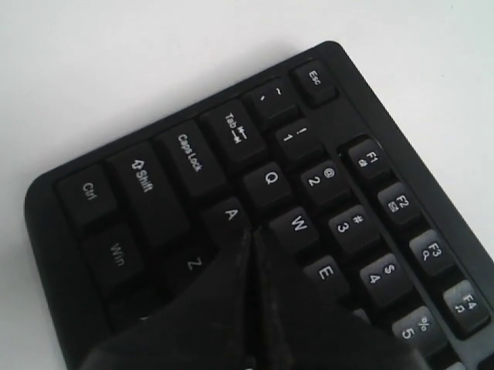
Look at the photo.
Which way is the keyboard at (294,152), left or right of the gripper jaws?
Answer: Right.
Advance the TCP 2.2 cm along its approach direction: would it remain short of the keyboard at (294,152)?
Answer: Yep.
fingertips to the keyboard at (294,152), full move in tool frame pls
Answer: Right 1.7 cm, up 3.1 cm, forward 3.4 cm.
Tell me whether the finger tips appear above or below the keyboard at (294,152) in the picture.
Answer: Below.
